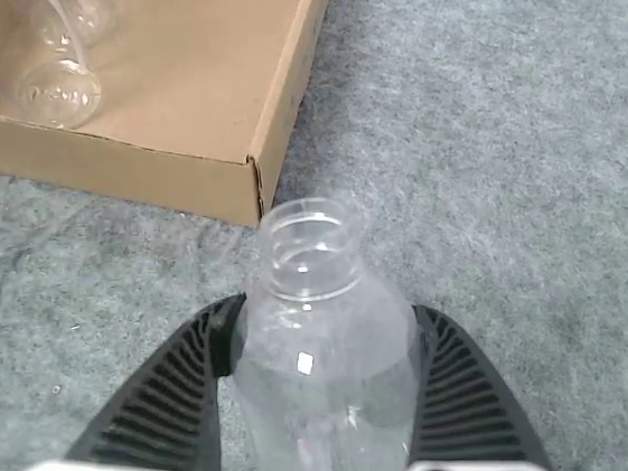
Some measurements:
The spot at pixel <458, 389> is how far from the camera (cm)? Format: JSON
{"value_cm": 9.6}
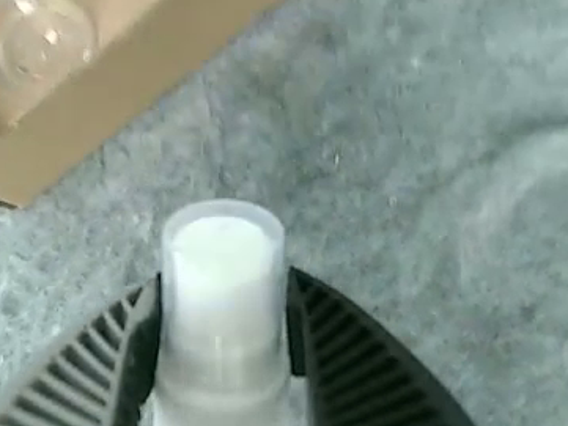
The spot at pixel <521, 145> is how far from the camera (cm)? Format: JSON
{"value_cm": 22.5}
